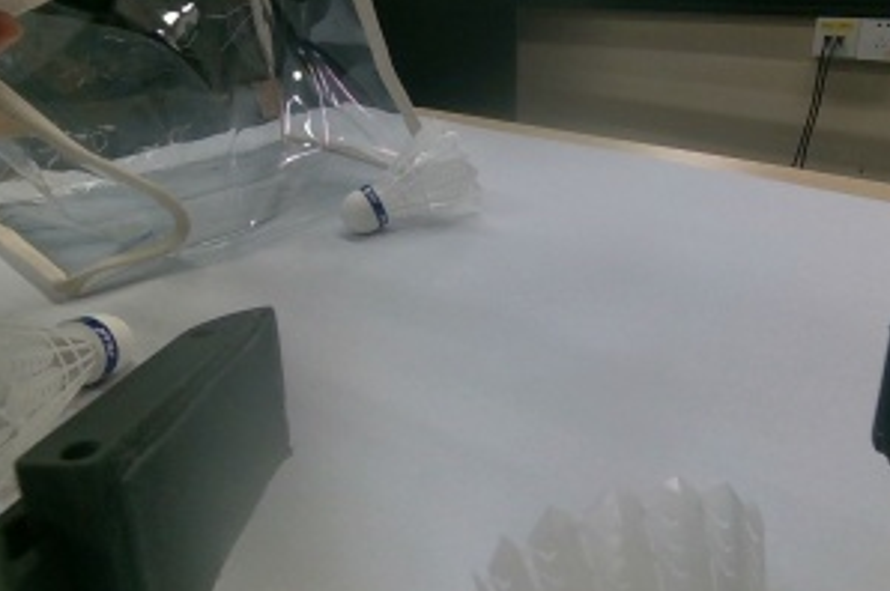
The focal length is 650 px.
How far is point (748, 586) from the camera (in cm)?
16.3
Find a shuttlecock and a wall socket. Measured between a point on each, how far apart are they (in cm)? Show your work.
Shuttlecock: pixel (428, 189), depth ≈ 40.1 cm
Wall socket: pixel (873, 37), depth ≈ 136.5 cm
Gap across the image ≈ 93.0 cm
Depth gap = 136.5 - 40.1 = 96.4 cm
Total distance = √(gap across the image² + depth gap²) = √(93.0² + 96.4²) = 133.9 cm
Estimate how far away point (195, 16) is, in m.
0.351
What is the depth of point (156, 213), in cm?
41.2
